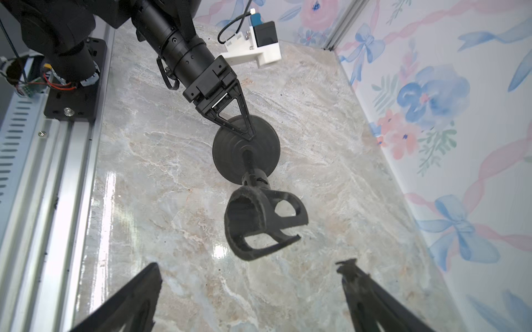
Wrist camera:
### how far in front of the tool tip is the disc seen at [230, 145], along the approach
It's 211 mm.

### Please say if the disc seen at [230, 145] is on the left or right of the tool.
It's left for the disc seen at [230, 145].

